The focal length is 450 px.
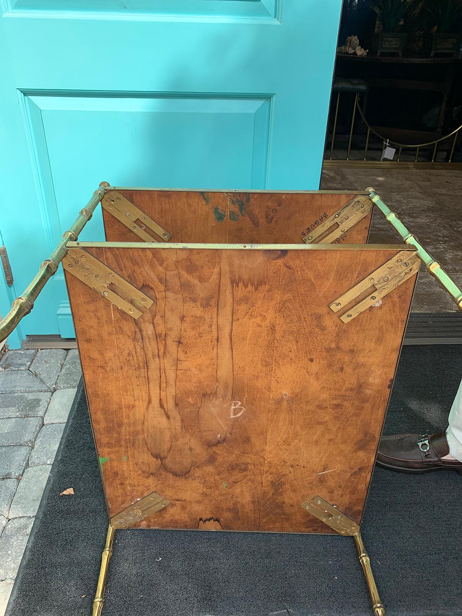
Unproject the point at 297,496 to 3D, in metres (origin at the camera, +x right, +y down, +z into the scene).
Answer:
(0.18, 0.51, 1.22)

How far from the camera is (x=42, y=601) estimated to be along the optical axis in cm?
115

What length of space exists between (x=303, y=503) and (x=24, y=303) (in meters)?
0.89

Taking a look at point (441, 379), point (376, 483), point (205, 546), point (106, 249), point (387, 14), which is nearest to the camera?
point (106, 249)

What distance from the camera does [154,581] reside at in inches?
47.2

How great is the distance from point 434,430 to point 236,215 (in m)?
1.14

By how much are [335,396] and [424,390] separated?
105 cm

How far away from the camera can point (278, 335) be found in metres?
0.98

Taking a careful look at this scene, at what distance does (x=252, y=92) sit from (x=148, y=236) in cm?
78

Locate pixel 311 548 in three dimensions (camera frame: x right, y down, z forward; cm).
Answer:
(23, 69, 129)

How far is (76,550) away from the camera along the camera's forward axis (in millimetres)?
1269

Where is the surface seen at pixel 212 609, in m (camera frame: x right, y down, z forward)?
(-0.05, 0.76, 1.14)

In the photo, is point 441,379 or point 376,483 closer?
point 376,483

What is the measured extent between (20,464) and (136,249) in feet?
3.51

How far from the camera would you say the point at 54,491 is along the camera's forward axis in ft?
4.74

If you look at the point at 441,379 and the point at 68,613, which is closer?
the point at 68,613

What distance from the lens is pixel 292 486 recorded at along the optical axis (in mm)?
1206

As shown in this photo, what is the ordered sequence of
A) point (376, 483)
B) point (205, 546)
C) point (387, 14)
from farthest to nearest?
point (387, 14) > point (376, 483) > point (205, 546)

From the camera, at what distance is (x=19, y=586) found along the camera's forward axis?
1.18 metres

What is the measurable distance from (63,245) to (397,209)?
362cm

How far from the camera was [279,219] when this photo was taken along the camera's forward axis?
4.26 feet

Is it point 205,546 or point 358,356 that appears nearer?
point 358,356

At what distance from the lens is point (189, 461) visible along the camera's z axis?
1168mm
